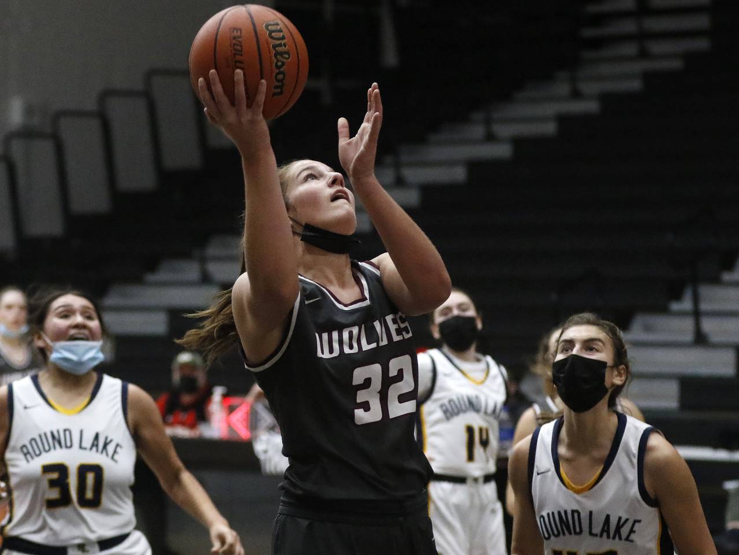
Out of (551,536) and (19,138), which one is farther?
(19,138)

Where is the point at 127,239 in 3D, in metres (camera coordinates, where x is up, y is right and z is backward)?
(0.40, -2.54, -26.10)

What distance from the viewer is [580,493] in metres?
7.19

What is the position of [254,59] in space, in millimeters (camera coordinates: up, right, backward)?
(528, -280, -6060)

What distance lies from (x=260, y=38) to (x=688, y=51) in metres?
19.3

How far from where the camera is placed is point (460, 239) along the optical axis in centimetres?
2251

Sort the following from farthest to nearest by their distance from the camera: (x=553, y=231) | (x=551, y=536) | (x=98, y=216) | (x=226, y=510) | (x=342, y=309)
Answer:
(x=98, y=216), (x=553, y=231), (x=226, y=510), (x=551, y=536), (x=342, y=309)

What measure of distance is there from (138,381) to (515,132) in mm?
5063

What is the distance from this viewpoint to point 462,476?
482 inches

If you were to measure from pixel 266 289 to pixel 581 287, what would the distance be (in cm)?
1528

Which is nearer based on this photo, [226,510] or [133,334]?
[226,510]

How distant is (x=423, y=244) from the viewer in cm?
606

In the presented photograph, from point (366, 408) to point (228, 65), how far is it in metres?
0.90

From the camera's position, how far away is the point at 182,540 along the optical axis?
51.0ft

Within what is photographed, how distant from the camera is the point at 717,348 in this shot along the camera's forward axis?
61.9 ft

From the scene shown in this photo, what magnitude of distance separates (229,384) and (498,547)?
9309 millimetres

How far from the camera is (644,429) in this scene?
7.22m

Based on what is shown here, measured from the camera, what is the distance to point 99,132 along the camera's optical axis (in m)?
26.8

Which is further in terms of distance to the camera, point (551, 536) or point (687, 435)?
point (687, 435)

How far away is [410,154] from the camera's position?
25.6 metres

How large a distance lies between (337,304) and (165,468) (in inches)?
120

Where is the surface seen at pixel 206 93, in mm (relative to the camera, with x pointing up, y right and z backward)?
(397, -353, -5401)

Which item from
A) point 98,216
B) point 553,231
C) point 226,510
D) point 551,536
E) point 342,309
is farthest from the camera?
point 98,216
